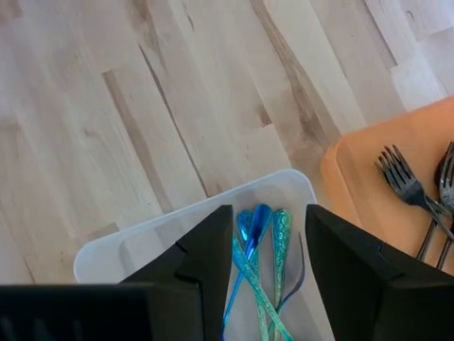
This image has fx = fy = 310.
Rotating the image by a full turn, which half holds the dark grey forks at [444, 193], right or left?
right
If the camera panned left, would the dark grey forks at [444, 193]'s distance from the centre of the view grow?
yes
